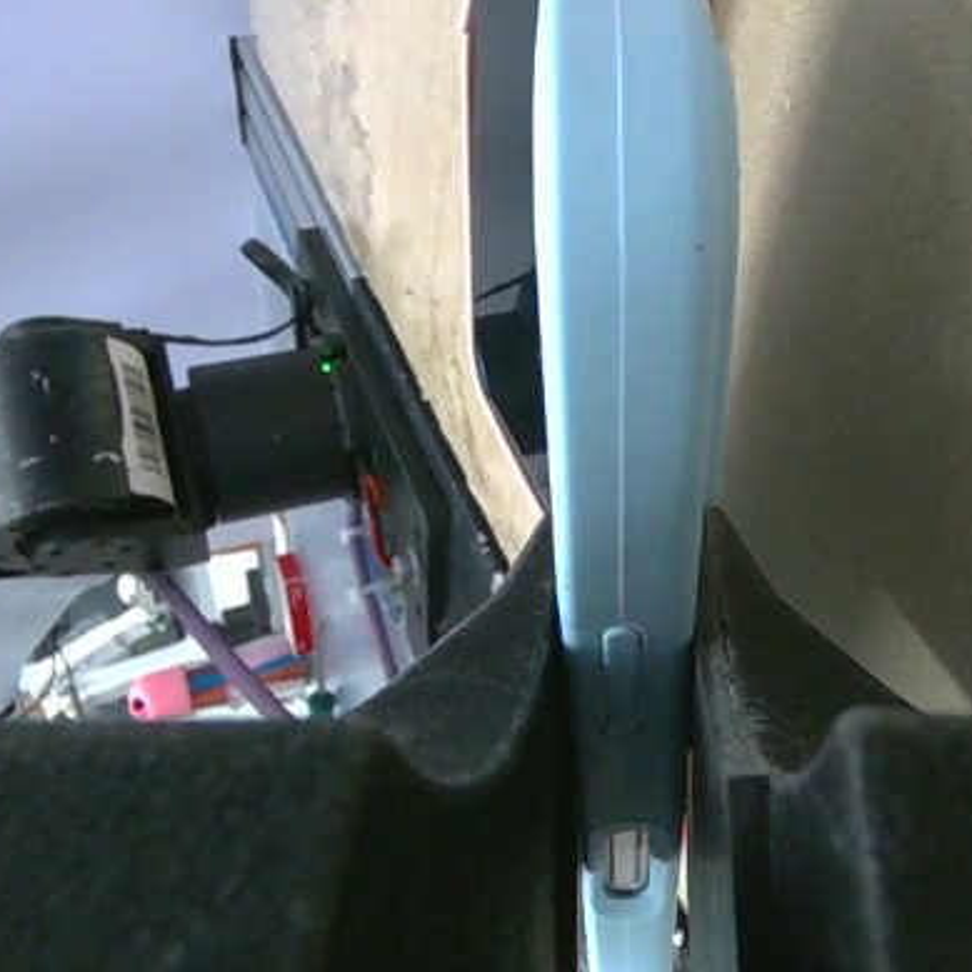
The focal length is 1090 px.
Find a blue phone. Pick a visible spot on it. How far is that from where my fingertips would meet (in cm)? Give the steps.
Where the fingertips would meet: pixel (638, 523), depth ≈ 15.0 cm
Blue phone: pixel (633, 221), depth ≈ 7.2 cm
Ahead = object depth - fingertip depth = 7.2 - 15.0 = -7.8 cm
Right of the fingertips ≈ 0.1 cm
Down from the fingertips ≈ -2.8 cm
Total distance = sqrt(ahead^2 + right^2 + down^2) = sqrt((-7.8)^2 + 0.1^2 + (-2.8)^2) = 8.3 cm
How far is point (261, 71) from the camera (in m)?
0.57
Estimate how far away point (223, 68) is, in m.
0.61
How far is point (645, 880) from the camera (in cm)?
10.2
